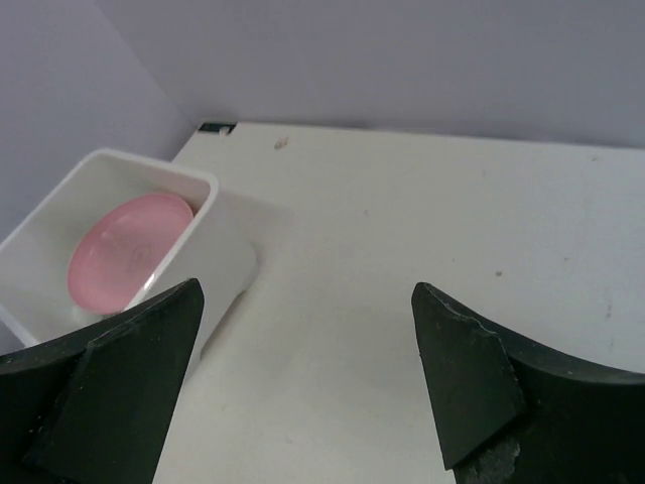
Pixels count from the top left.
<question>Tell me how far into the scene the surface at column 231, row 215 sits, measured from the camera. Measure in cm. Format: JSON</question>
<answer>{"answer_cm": 49.7}</answer>
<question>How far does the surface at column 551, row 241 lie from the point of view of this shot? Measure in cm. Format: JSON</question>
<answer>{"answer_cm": 46.0}</answer>
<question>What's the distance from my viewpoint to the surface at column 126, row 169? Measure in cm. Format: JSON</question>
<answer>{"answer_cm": 64.8}</answer>
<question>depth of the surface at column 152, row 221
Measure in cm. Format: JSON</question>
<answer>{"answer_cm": 60.6}</answer>
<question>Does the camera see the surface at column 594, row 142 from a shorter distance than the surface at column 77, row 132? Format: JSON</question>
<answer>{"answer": true}</answer>
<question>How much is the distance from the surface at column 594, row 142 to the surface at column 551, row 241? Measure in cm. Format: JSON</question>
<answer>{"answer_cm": 16.8}</answer>
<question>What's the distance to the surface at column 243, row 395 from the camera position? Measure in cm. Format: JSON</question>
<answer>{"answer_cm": 49.6}</answer>
